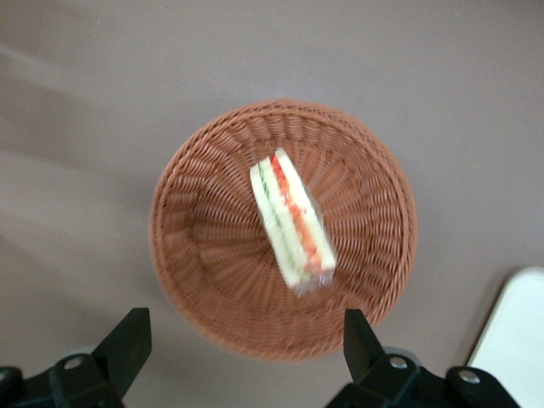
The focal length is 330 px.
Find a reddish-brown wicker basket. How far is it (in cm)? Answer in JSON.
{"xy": [219, 275], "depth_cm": 41.3}
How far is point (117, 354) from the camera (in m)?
0.117
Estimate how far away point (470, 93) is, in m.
0.391
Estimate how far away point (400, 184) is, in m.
0.349
